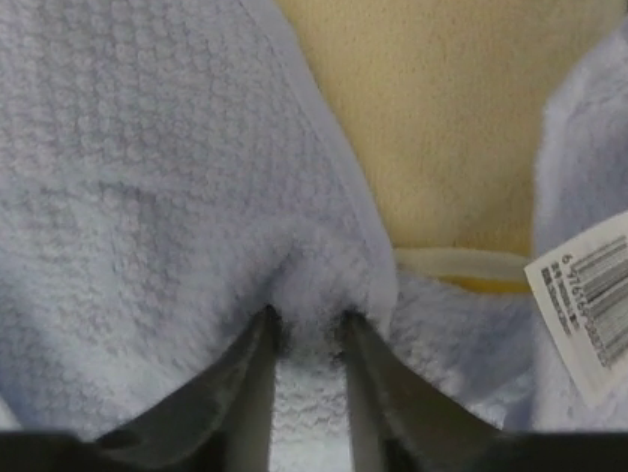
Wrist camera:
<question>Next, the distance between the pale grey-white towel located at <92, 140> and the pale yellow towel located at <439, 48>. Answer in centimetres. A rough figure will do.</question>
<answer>around 8 cm</answer>
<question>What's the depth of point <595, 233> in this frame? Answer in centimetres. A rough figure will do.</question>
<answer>around 10 cm</answer>
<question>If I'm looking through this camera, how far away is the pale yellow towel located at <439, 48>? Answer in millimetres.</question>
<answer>around 131 mm</answer>
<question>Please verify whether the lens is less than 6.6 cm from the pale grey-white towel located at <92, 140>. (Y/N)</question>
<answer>N</answer>
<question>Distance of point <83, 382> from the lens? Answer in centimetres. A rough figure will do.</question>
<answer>around 15 cm</answer>
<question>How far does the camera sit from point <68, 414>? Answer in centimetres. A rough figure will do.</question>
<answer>around 15 cm</answer>
